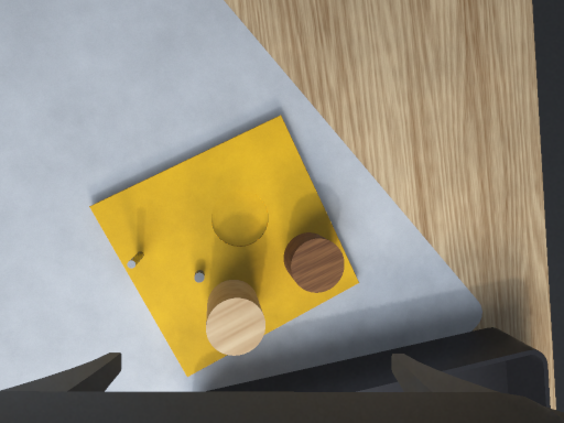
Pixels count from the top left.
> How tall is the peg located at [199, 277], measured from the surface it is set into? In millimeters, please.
10
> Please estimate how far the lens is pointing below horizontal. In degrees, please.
79
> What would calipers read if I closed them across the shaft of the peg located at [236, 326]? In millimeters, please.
44
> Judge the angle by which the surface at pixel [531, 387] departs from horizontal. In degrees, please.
90
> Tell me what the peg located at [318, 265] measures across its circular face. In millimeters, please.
44
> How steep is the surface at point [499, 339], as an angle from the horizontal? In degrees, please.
90
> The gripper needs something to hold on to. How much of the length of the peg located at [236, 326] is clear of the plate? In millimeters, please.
51
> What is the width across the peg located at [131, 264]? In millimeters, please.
6
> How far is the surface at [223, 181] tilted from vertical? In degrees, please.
90
